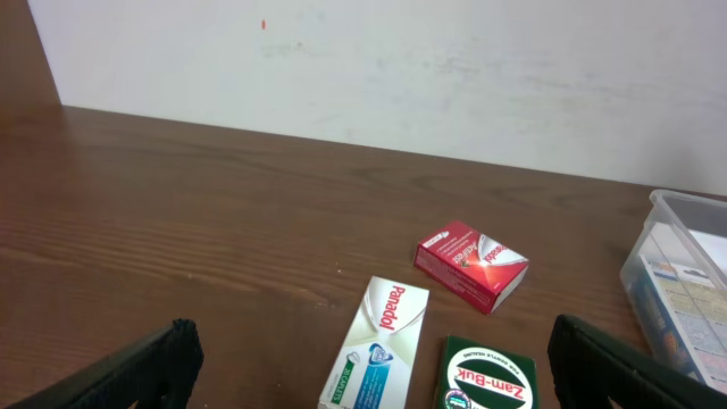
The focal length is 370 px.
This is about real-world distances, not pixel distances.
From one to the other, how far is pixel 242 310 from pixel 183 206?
0.585 feet

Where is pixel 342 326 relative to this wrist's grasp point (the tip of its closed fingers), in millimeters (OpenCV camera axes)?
(-19, 65, 207)

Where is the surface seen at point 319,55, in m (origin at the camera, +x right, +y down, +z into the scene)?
(-0.068, -0.222, 0.542)

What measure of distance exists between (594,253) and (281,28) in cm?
50.8

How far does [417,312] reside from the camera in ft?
0.94

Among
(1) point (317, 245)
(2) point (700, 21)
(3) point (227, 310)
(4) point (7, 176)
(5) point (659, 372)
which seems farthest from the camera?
(2) point (700, 21)

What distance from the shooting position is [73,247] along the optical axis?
1.134ft

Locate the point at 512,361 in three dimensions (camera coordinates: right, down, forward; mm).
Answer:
(104, 110, 259)

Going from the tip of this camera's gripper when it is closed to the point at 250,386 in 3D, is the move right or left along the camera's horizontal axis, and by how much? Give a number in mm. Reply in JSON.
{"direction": "left", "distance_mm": 78}

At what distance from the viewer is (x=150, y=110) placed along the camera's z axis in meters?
0.61

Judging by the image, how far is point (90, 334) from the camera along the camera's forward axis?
0.886ft

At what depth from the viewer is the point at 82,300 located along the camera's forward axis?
0.29 m

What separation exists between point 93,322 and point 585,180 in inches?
26.10

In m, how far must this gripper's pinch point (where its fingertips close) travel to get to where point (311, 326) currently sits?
0.22

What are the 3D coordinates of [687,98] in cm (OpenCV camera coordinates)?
(46.8, -15.6, 53.1)

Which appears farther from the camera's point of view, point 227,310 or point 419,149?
point 419,149

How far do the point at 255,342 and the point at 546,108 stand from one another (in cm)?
51.7

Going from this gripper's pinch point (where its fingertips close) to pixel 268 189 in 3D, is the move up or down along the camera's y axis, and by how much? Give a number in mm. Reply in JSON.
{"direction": "up", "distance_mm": 55}

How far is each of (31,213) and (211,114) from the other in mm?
292

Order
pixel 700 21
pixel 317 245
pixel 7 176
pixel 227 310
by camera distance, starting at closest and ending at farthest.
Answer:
1. pixel 227 310
2. pixel 317 245
3. pixel 7 176
4. pixel 700 21

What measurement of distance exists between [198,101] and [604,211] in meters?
0.64

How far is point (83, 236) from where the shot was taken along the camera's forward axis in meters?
0.36

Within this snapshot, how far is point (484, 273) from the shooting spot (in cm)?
33.0

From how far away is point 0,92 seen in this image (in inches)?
21.32

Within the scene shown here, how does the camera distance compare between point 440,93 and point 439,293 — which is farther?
point 440,93

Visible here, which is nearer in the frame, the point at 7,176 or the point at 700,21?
the point at 7,176

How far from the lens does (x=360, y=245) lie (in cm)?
39.3
